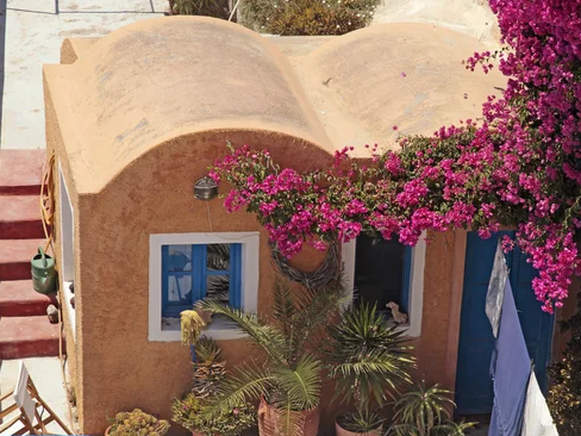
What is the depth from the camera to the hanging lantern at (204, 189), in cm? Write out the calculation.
Opposite edges: (193, 188), (218, 188)
Physical span across the line of sight ≈ 24.6 cm
Span in pixels = 218 - 193 = 25 px
Focal length ≈ 1200 px
Distance from the camera = focal length · physical span / span in pixels = 1200 · 24.6 / 25 = 1180.8 cm
